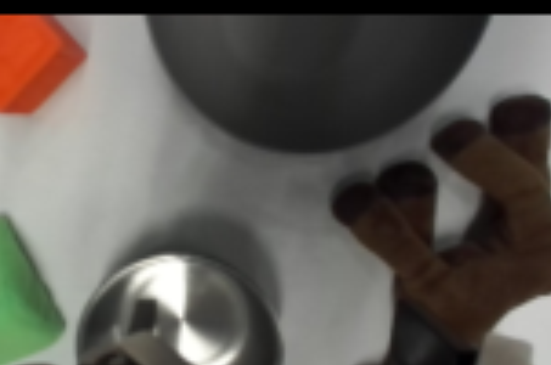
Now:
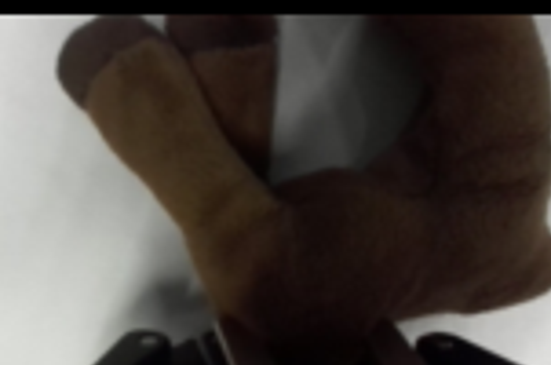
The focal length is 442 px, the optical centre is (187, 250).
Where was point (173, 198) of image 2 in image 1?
[396, 270]
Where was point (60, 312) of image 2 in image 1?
[321, 325]
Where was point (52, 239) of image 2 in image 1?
[317, 290]
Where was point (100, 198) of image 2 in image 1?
[340, 268]
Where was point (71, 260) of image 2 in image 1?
[326, 299]
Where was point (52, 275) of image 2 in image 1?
[317, 308]
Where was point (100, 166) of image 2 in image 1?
[339, 253]
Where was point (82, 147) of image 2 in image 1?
[331, 247]
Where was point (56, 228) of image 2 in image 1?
[319, 285]
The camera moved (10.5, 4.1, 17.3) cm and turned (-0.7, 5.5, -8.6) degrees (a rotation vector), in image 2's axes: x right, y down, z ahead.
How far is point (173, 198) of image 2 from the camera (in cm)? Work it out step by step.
Same point in image 1: (396, 270)
Lens distortion: small
Corrected for the turn = (396, 270) rotated by (0.7, -5.5, 8.6) degrees = (342, 291)
Disparity in x = 342 − 173 = 169 px
Pixels from centre = 342 − 187 = 155 px
Depth = (focal length × move right − pixels from centre × move ahead) / disparity = (442 × 10.5 − 155 × 17.3) / 169 = (4641 − 2681.5) / 169 = 1959.5 / 169 = 11.6 cm
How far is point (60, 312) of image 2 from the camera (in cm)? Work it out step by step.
Same point in image 1: (321, 325)
Lens distortion: small
Corrected for the turn = (321, 325) rotated by (0.7, -5.5, 8.6) degrees = (264, 333)
Disparity in x = 264 − 60 = 204 px
Pixels from centre = 264 − 187 = 77 px
Depth = (focal length × move right − pixels from centre × move ahead) / disparity = (442 × 10.5 − 77 × 17.3) / 204 = (4641 − 1332.1) / 204 = 3308.9 / 204 = 16.2 cm
